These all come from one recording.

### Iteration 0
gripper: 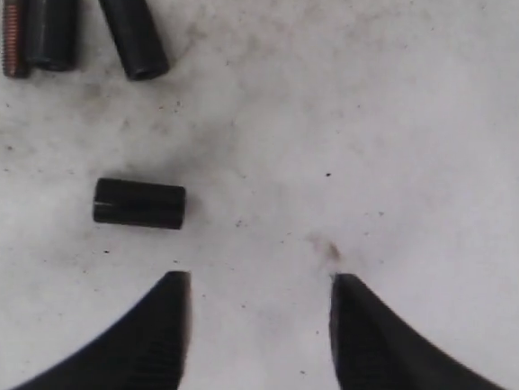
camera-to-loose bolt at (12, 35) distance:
16.1 centimeters
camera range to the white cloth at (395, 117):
22.4 centimeters
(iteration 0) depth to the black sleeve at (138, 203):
17.1 centimeters

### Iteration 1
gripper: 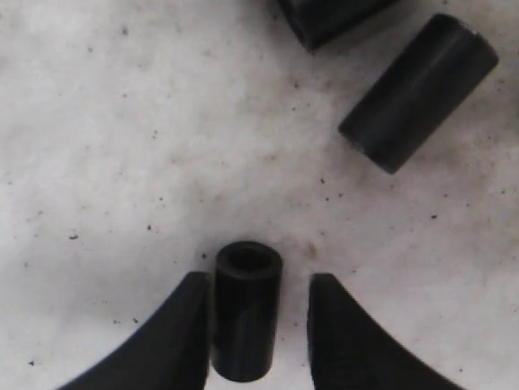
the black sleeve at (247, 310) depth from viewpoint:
11.2 centimeters
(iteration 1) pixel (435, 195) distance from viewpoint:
12.6 centimeters
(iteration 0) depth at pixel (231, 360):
19.9 centimeters
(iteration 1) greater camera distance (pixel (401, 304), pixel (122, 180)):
pixel (401, 304)
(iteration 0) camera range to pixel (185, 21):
18.9 centimeters
